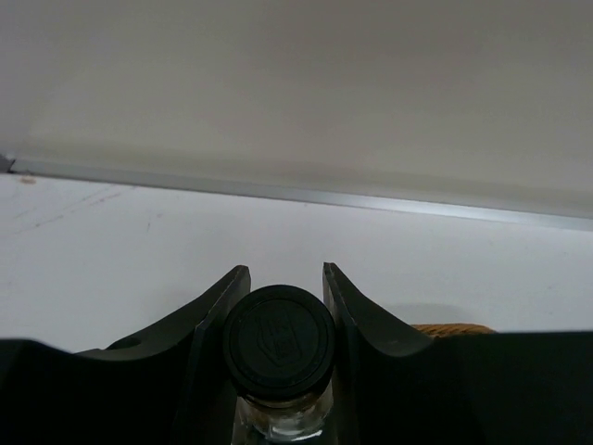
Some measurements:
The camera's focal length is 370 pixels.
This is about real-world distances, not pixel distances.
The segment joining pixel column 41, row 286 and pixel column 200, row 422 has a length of 0.527 m.
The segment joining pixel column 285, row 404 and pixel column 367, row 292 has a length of 0.371 m.
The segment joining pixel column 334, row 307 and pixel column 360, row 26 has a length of 0.281 m.
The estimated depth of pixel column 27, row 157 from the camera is 0.610 m.
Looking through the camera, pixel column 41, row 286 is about 0.488 m away.
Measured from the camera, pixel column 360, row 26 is 0.306 m away.
